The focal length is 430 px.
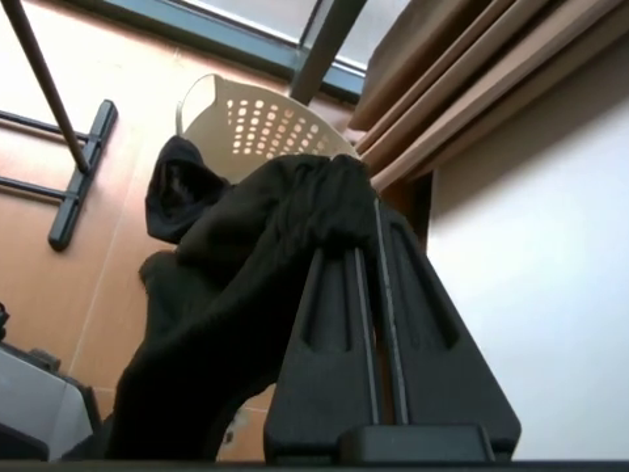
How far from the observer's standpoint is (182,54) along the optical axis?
1309 mm

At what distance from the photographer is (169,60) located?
1.293 metres

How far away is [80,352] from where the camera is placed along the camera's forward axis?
0.873 meters

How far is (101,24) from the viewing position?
4.097 feet

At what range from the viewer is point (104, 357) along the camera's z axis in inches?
34.83

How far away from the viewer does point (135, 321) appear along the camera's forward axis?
935 mm

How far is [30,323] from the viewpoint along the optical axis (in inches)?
33.71
